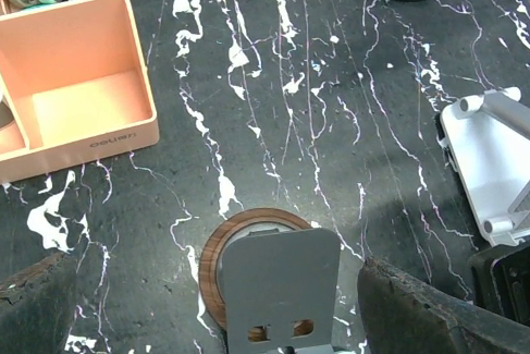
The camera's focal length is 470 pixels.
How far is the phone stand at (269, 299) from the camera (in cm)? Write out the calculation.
Real size ≈ 6.7 cm
Endpoints: (226, 305), (335, 291)
Size in the image = √((335 − 226)² + (305 − 291)²) = 110 px
Distance = focal length × real size ÷ size in the image = 470 × 6.7 ÷ 110 = 28.6 cm
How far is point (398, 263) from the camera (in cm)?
34.0
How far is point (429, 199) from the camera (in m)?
0.352
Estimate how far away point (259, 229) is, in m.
0.326
